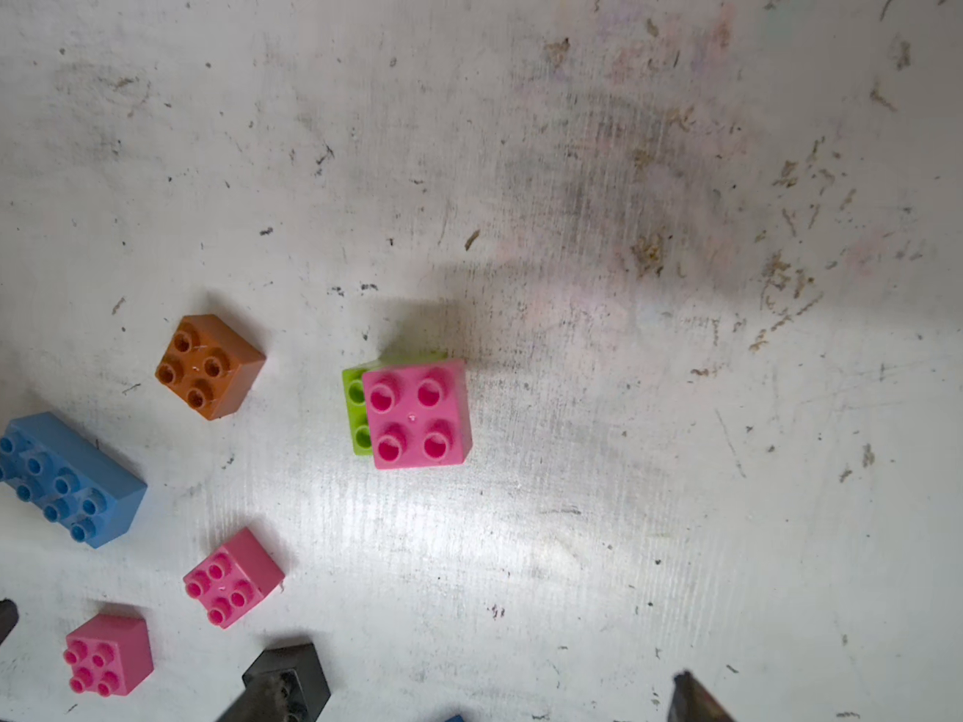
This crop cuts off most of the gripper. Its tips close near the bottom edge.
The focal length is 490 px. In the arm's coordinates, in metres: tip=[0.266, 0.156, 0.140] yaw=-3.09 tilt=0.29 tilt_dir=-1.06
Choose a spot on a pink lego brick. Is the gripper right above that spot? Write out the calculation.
Pink lego brick: at (416, 398)
Spot straight below the gripper: (517, 486)
Gap right in the picture ~ -0.031 m
Gap up in the picture ~ 0.046 m
Picture right, in the arm's axes = (cos(yaw), sin(yaw)) = (cos(-3.09), sin(-3.09)) = (-0.999, -0.052)
Picture up, in the arm's axes = (-sin(yaw), cos(yaw)) = (0.052, -0.999)
Move = gap right * picture right + gap up * picture up = -0.031 * (-0.999, -0.052) + 0.046 * (0.052, -0.999) = (0.033, -0.044) m
Goal = tip + move = (0.266, 0.156) + (0.033, -0.044) = (0.299, 0.112) m
Distance to move = sqrt(0.033**2 + (-0.044)**2) = 0.055 m
Lined up (within 0.02 m)? 0.055 >= 0.02, so no
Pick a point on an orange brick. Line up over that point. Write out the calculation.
Orange brick: at (211, 365)
Spot straight below the gripper: (517, 486)
Gap right in the picture ~ -0.133 m
Gap up in the picture ~ 0.051 m
Picture right, in the arm's axes = (cos(yaw), sin(yaw)) = (cos(-3.09), sin(-3.09)) = (-0.999, -0.052)
Picture up, in the arm's axes = (-sin(yaw), cos(yaw)) = (0.052, -0.999)
Move = gap right * picture right + gap up * picture up = -0.133 * (-0.999, -0.052) + 0.051 * (0.052, -0.999) = (0.136, -0.044) m
Goal = tip + move = (0.266, 0.156) + (0.136, -0.044) = (0.402, 0.112) m
Distance to move = sqrt(0.136**2 + (-0.044)**2) = 0.143 m
Lined up already (within 0.02 m)? 0.143 >= 0.02, so no
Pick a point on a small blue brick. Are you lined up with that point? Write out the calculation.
Small blue brick: at (59, 475)
Spot straight below the gripper: (517, 486)
Gap right in the picture ~ -0.215 m
Gap up in the picture ~ 0.000 m
Picture right, in the arm's axes = (cos(yaw), sin(yaw)) = (cos(-3.09), sin(-3.09)) = (-0.999, -0.052)
Picture up, in the arm's axes = (-sin(yaw), cos(yaw)) = (0.052, -0.999)
Move = gap right * picture right + gap up * picture up = -0.215 * (-0.999, -0.052) + 0.000 * (0.052, -0.999) = (0.215, 0.011) m
Goal = tip + move = (0.266, 0.156) + (0.215, 0.011) = (0.481, 0.167) m
Distance to move = sqrt(0.215**2 + 0.011**2) = 0.215 m
Lined up (within 0.02 m)? 0.215 >= 0.02, so no
